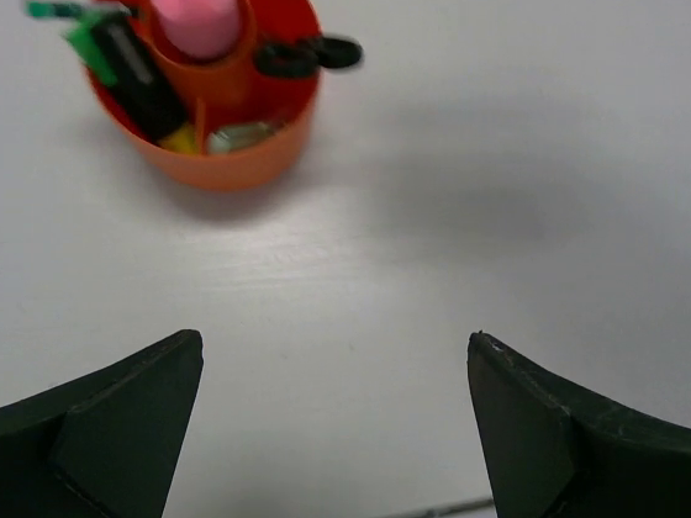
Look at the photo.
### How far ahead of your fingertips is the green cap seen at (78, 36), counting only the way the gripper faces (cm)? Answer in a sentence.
The forward distance from the fingertips along the gripper's pointing direction to the green cap seen at (78, 36) is 20.0 centimetres.

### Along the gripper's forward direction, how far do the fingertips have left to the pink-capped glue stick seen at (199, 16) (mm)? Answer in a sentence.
The along-axis distance from the fingertips to the pink-capped glue stick seen at (199, 16) works out to 182 millimetres.

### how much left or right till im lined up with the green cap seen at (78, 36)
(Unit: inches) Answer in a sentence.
In the left-right direction, the green cap seen at (78, 36) is displaced from the claw by 5.9 inches to the left.

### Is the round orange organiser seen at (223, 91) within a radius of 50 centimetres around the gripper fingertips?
yes

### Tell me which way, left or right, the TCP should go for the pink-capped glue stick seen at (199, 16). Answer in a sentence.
Relative to the gripper, the pink-capped glue stick seen at (199, 16) is on the left.

